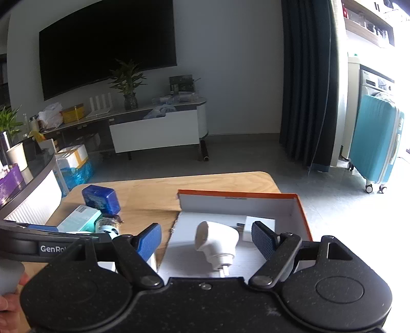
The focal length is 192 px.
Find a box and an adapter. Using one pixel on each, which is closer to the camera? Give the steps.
Box: at (301, 210), depth ≈ 29.4 cm
Adapter: at (218, 239), depth ≈ 25.6 cm
Depths: 25.6 < 29.4
Answer: adapter
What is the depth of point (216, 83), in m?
1.445
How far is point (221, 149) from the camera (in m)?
1.610
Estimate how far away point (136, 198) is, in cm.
43.3
